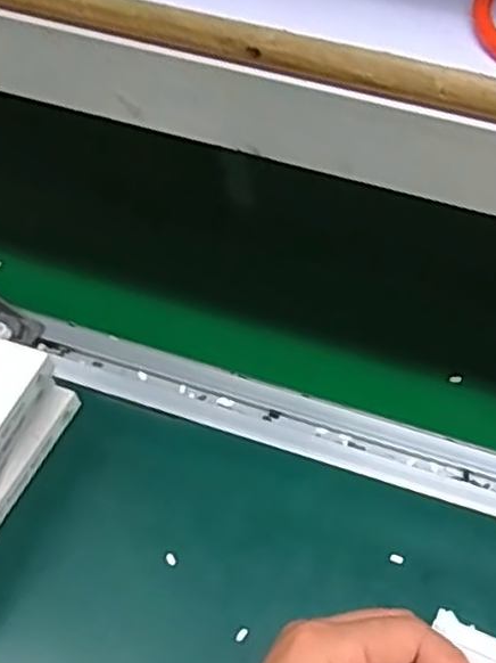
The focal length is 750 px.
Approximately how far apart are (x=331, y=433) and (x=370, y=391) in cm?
26.7

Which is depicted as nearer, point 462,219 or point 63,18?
point 63,18

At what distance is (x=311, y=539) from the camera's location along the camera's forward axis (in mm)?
410

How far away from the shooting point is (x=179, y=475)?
442 millimetres

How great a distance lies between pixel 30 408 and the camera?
0.437m

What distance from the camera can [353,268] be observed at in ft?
2.357

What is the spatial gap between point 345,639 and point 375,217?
0.500 meters

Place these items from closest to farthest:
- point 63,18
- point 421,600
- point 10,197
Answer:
1. point 63,18
2. point 421,600
3. point 10,197

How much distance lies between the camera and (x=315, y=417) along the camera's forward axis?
1.558ft

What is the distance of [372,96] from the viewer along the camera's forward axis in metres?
0.294

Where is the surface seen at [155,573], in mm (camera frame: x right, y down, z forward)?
(-51, 132, 410)

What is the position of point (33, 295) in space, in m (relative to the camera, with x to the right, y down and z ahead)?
(-0.154, -0.022, 0.605)

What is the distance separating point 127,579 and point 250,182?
403 mm

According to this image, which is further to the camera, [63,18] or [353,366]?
[353,366]

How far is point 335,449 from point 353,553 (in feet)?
0.228

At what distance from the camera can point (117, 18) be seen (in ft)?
1.069

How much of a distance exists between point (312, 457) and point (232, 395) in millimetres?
77

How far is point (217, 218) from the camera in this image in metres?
0.714

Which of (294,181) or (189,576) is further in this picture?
(294,181)

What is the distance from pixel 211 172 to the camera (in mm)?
703

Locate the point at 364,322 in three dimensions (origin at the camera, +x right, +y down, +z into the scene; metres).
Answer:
(0.111, -0.007, 0.720)

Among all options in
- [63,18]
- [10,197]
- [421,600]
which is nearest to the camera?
[63,18]

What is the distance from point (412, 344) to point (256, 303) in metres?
0.150
